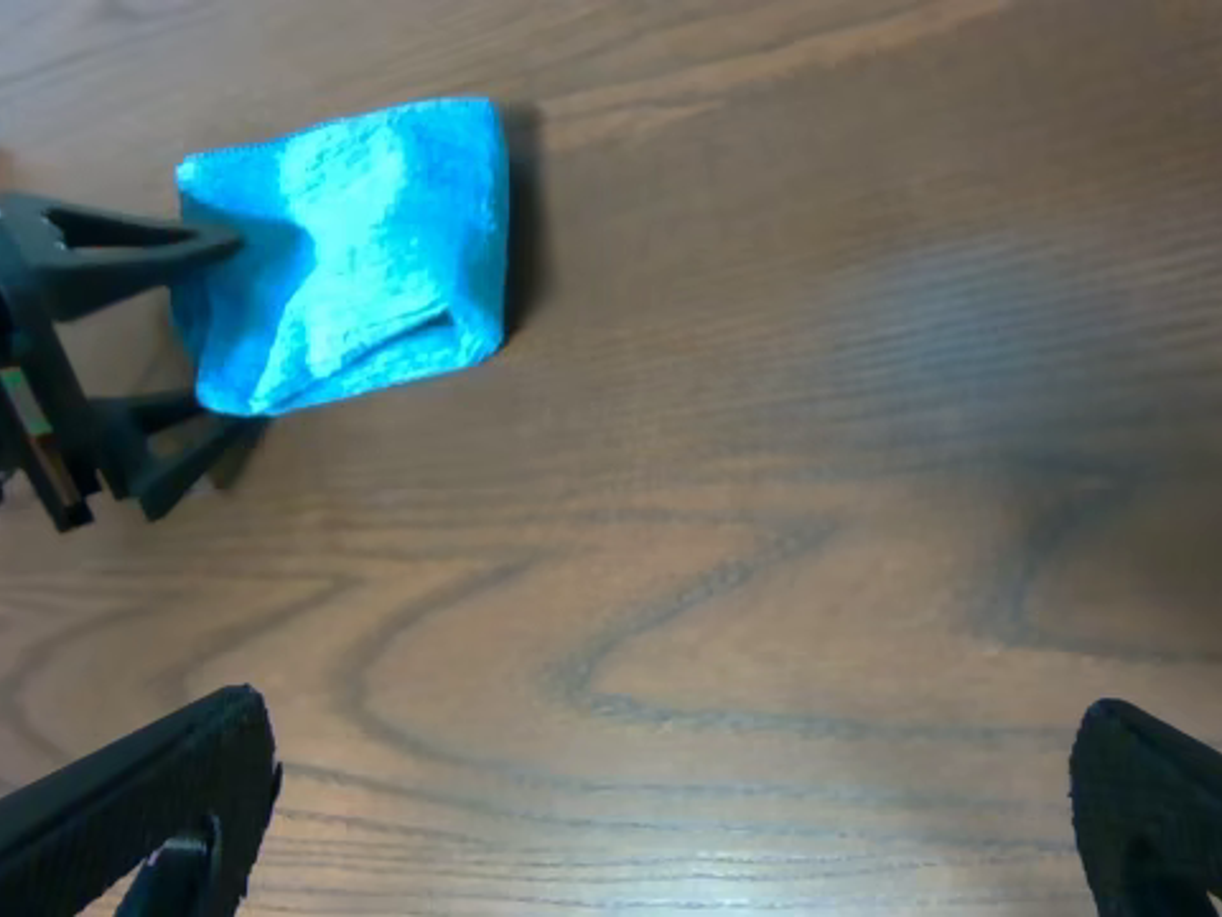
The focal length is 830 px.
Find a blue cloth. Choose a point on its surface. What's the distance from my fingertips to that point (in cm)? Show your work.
Where the fingertips would meet: pixel (662, 758), depth ≈ 9.5 cm
Blue cloth: pixel (352, 304), depth ≈ 32.4 cm
Ahead = object depth − fingertip depth = 32.4 − 9.5 = 22.9 cm
Right of the fingertips ≈ -12.2 cm
Down from the fingertips ≈ -9.4 cm
Total distance = √(ahead² + right² + down²) = √(22.9² + (-12.2)² + (-9.4)²) = 27.6 cm
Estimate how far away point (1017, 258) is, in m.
0.269
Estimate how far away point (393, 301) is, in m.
0.318
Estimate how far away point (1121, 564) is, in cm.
23.1
